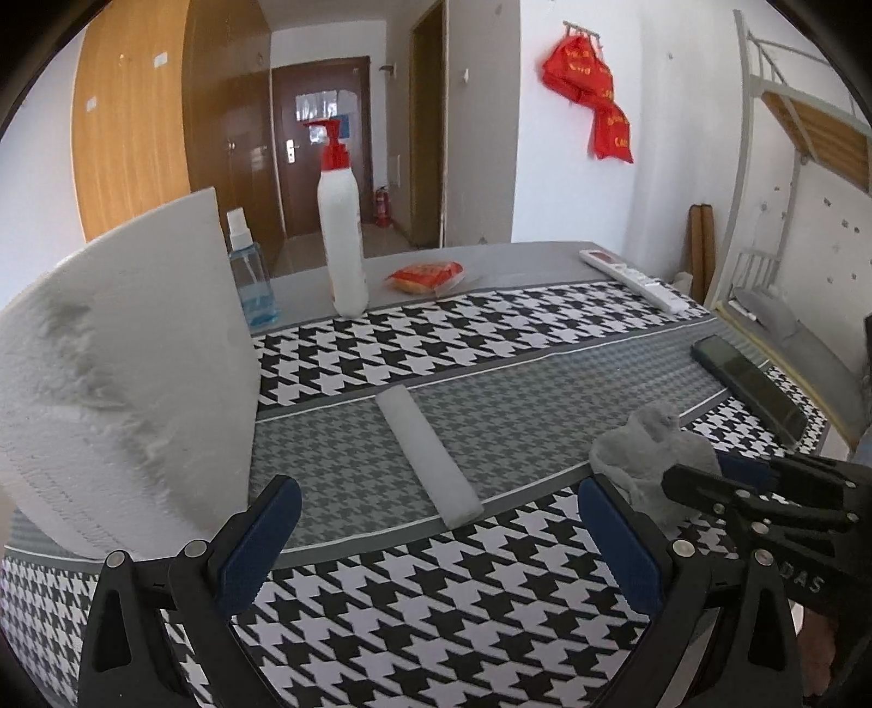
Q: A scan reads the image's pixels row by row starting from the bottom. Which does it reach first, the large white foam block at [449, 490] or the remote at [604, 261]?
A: the large white foam block
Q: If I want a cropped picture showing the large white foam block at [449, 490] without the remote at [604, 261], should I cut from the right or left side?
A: right
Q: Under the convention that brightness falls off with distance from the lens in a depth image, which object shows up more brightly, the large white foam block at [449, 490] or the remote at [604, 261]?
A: the large white foam block
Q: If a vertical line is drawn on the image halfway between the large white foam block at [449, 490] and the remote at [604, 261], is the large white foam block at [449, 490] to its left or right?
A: left
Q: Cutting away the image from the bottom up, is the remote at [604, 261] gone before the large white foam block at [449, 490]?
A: no
